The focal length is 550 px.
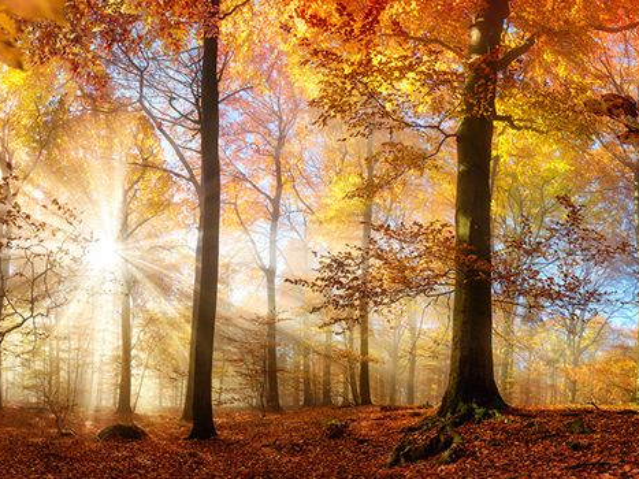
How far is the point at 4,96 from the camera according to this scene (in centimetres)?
1580

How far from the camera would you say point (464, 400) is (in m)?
8.13

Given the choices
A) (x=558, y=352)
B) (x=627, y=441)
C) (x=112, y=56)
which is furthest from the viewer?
(x=558, y=352)

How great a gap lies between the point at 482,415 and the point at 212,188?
6.31 metres

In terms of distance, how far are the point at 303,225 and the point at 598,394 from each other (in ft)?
45.8

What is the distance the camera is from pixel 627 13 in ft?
30.8

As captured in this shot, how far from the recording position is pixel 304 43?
857cm

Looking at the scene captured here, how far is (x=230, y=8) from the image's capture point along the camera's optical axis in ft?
38.1

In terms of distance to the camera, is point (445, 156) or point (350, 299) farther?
point (445, 156)

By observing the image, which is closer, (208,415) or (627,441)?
(627,441)

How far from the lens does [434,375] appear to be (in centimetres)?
3797

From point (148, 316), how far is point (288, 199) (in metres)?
9.32

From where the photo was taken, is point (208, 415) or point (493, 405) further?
point (208, 415)

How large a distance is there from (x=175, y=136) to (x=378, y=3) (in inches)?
433

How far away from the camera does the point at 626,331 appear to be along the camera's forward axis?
1378 inches

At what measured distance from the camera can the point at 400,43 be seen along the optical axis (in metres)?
9.69

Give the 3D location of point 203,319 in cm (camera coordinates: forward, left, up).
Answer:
(1039, 215, -149)

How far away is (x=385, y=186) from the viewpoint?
9463mm

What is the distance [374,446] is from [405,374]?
3423 cm

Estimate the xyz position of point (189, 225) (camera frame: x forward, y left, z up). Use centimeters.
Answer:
(2023, 468, 52)

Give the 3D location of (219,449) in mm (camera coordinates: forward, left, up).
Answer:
(9574, 1704, -3603)

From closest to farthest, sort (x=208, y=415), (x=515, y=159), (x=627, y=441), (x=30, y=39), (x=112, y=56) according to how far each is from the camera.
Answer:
(x=627, y=441), (x=30, y=39), (x=208, y=415), (x=112, y=56), (x=515, y=159)

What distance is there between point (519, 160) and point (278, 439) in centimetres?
1129
